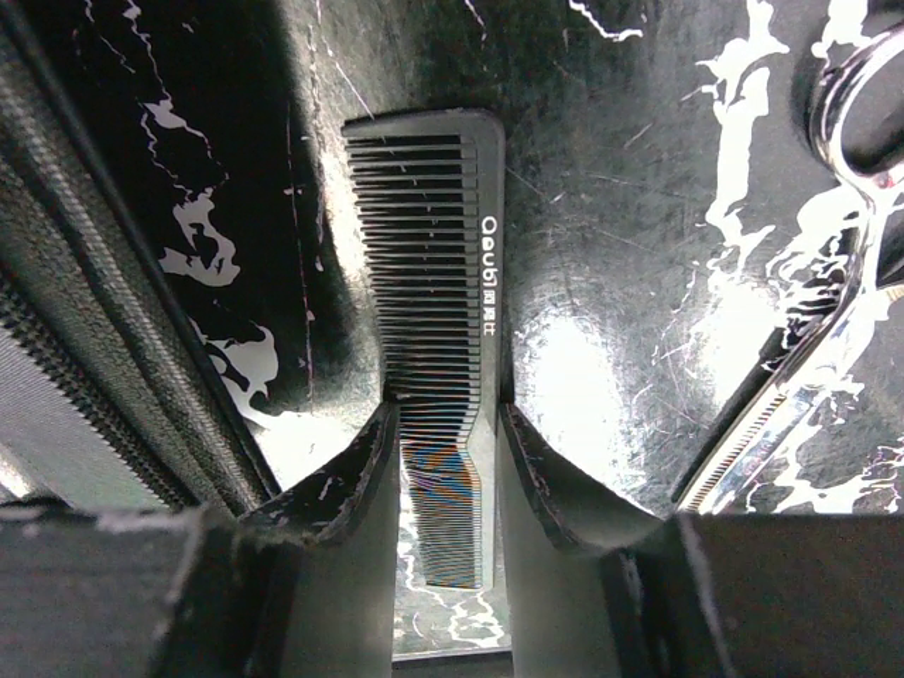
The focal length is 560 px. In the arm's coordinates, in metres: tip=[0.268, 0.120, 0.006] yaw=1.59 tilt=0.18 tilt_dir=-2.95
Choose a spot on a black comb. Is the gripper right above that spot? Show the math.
Black comb: pixel (428, 170)
Spot straight below the gripper: (451, 416)
Gap right in the image ≈ -0.004 m
Gap up in the image ≈ 0.068 m
Image right, in the arm's axes = (cos(yaw), sin(yaw)) = (cos(1.59), sin(1.59)) = (-0.019, 1.000)
Image up, in the arm's axes = (-sin(yaw), cos(yaw)) = (-1.000, -0.019)
Move = gap right * image right + gap up * image up = -0.004 * (-0.019, 1.000) + 0.068 * (-1.000, -0.019) = (-0.068, -0.005) m
Goal = tip + move = (0.268, 0.120) + (-0.068, -0.005) = (0.200, 0.115) m
Length of the move = sqrt((-0.068)^2 + (-0.005)^2) = 0.068 m
Lined up (within 0.02 m)? 0.068 >= 0.02, so no
